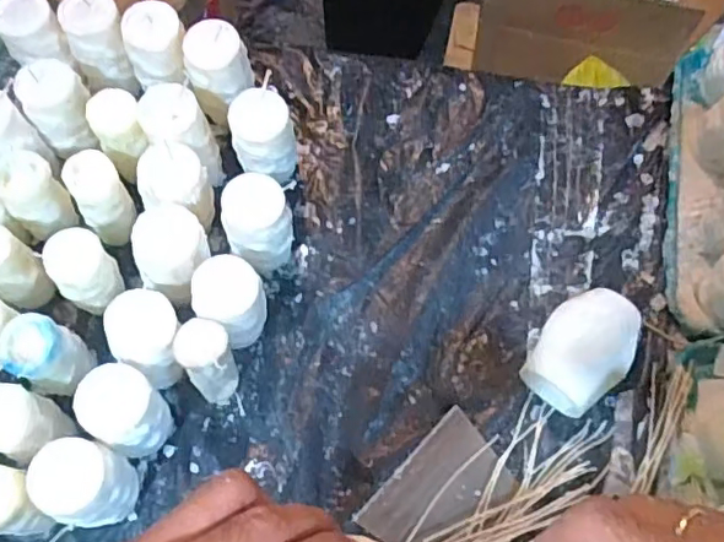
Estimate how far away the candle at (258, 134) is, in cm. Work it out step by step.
Edges: (267, 70), (288, 182)
True size ≈ 11.7 cm
Apparent size = √((288 − 267)² + (182 − 70)²) = 114 px
Focal length ≈ 680 px
Depth = focal length × true size / apparent size = 680 × 11.7 / 114 = 69.8 cm
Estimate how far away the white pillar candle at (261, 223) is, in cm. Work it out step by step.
Edges: (256, 172), (257, 271)
True size ≈ 9.7 cm
Apparent size = √((257 − 256)² + (271 − 172)²) = 99 px
Depth = focal length × true size / apparent size = 680 × 9.7 / 99 = 66.6 cm
